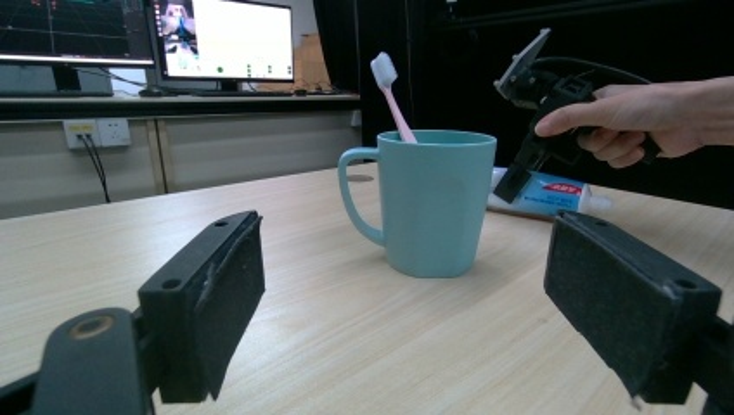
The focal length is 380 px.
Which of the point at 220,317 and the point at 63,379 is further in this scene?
the point at 220,317

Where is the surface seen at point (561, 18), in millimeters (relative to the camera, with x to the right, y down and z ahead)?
(602, -588, 1154)

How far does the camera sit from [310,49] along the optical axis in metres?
2.335

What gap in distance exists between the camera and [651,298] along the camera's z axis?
6.5 cm

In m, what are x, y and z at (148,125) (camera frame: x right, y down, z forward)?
(-0.763, -0.288, 1.300)

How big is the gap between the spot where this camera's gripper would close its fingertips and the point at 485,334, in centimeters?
13.6

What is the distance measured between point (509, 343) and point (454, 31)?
4.930 ft

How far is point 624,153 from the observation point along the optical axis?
13.79 inches

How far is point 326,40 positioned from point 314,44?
0.377 m

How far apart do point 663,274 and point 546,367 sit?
0.486 feet

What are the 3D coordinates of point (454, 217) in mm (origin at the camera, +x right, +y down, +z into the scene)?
(60, 6, 261)

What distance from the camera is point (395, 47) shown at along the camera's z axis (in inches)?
58.63

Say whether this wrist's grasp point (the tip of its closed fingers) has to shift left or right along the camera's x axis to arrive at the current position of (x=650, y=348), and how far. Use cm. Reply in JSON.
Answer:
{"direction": "right", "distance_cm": 4.0}

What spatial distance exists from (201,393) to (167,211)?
1.336 ft

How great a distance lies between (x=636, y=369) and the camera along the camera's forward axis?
0.224ft

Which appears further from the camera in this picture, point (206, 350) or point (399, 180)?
point (399, 180)

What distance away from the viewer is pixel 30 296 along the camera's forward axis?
250 mm

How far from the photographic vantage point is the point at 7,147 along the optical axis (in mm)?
1057

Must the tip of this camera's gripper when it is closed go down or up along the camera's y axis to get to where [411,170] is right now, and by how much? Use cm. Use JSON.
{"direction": "up", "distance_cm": 3.2}

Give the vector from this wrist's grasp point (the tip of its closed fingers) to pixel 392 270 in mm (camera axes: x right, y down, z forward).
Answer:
(10, 41, 179)

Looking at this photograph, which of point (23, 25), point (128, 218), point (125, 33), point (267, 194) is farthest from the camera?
point (125, 33)

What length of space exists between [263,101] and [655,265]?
4.136 ft

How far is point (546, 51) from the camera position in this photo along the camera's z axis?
3.955 feet

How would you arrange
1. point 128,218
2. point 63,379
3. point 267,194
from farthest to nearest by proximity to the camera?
point 267,194 > point 128,218 > point 63,379

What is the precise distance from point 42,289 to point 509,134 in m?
1.361

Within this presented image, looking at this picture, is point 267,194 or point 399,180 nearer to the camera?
point 399,180

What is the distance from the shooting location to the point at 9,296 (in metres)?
0.250
